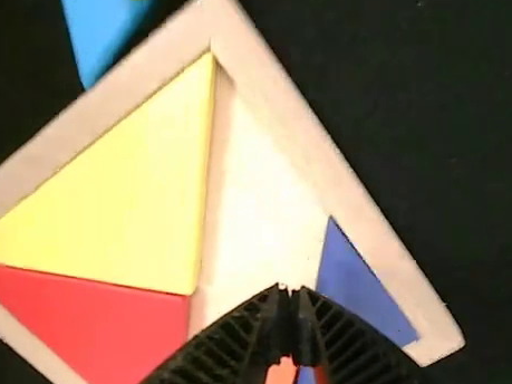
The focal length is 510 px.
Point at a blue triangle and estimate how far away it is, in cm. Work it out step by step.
Location: (102, 16)
Endpoints: (69, 32), (144, 14)
Size in pixels = √((144 - 69)² + (32 - 14)²) = 77 px
Physical size ≈ 2.0 cm
Distance = focal length × physical size / size in pixels = 510 × 2.0 / 77 = 13.2 cm
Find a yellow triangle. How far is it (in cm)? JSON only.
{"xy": [117, 219], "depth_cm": 15.5}
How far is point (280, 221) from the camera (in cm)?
15.9
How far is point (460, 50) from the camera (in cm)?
14.0
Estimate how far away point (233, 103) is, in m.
0.144
